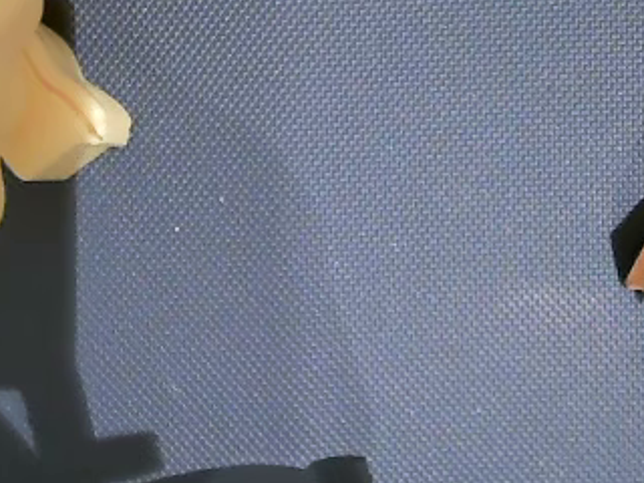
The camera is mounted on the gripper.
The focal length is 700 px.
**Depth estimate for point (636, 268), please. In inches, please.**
The camera is 4.2 inches from point (636, 268).

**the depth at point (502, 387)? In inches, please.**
4.2 inches or so.

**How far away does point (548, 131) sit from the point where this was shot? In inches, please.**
About 4.3 inches.

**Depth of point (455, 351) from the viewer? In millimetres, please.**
About 107 millimetres.

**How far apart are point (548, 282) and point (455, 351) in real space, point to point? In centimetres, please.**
My estimate is 1.7 centimetres.

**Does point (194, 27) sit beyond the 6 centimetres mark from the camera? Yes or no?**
Yes.

